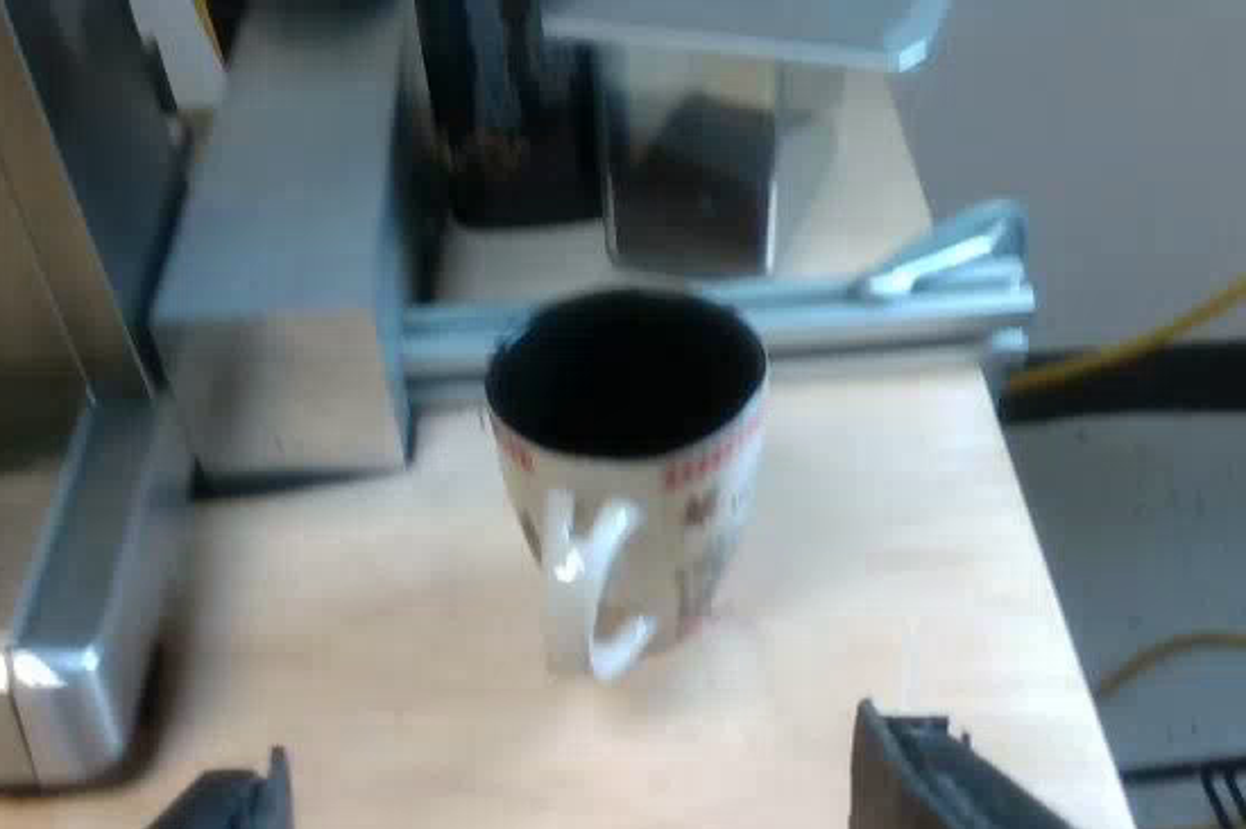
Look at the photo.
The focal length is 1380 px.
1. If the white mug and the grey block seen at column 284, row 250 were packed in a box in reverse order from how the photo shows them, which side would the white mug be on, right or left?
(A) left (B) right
(A) left
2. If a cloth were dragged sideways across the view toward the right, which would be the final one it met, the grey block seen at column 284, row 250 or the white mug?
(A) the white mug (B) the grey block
(A) the white mug
